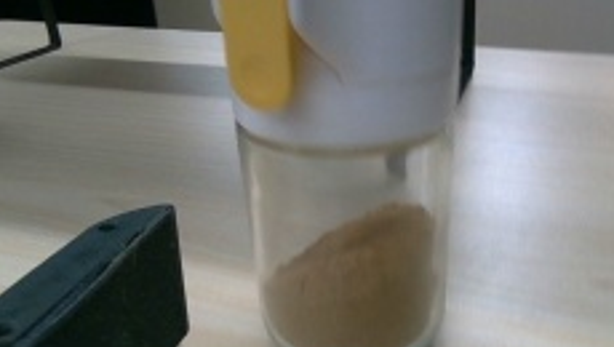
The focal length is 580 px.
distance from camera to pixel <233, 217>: 28.3 centimetres
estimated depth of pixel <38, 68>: 53.4 centimetres
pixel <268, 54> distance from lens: 12.4 centimetres
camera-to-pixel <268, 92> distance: 12.7 centimetres
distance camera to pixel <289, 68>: 12.3 centimetres
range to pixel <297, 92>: 13.2 centimetres
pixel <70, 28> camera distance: 67.1 centimetres
